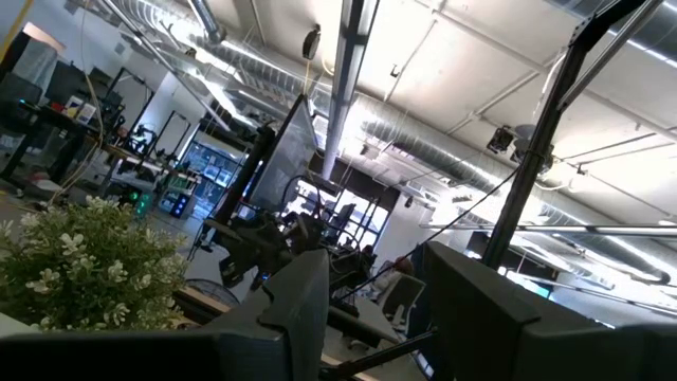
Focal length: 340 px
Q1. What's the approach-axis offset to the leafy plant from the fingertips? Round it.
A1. around 16 cm

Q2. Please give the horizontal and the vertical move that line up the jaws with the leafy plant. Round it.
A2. left: 23 cm / down: 11 cm

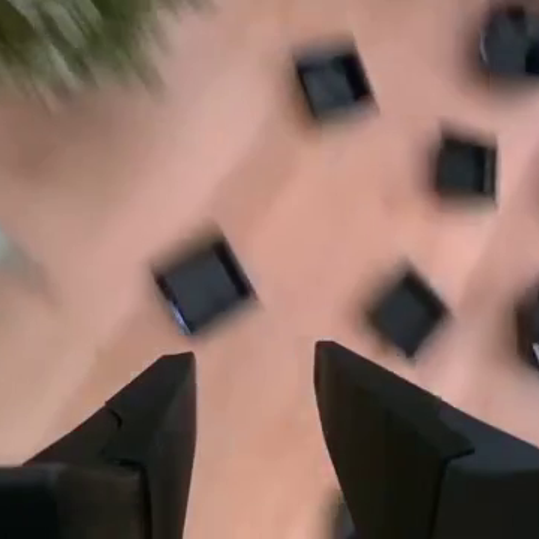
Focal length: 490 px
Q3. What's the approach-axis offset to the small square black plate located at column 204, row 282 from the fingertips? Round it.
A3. around 25 cm

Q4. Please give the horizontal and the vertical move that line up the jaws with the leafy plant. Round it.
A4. left: 9 cm / up: 8 cm

